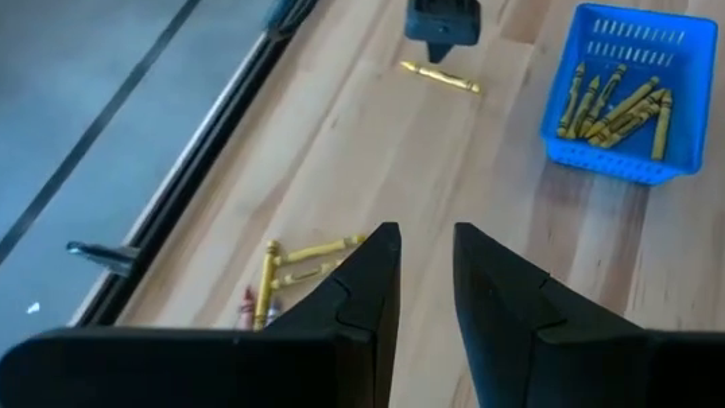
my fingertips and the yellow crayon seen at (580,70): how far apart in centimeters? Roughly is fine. 38cm
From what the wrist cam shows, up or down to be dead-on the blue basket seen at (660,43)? up
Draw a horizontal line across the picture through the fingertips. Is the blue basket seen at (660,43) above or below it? above
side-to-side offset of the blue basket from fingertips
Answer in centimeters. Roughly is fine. right: 24cm
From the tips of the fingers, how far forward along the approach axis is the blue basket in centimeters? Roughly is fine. 31cm
